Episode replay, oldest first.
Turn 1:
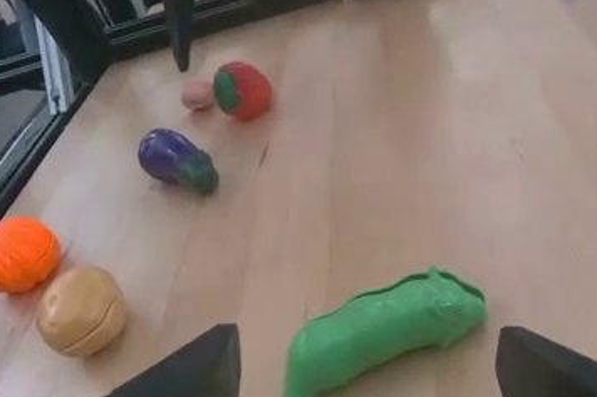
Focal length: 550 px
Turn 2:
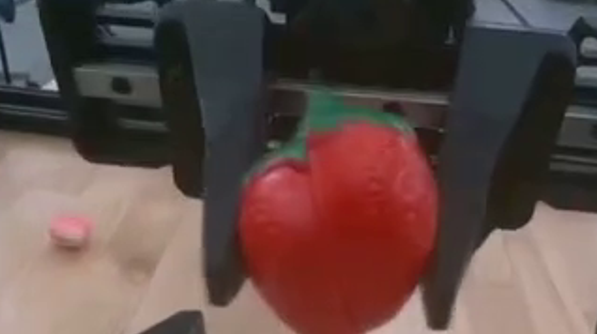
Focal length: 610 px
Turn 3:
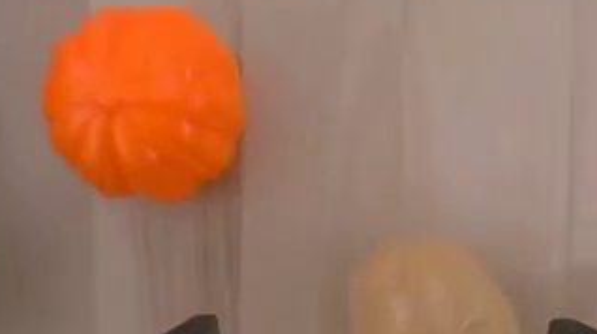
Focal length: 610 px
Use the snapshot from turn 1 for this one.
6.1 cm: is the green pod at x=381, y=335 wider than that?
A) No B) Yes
A
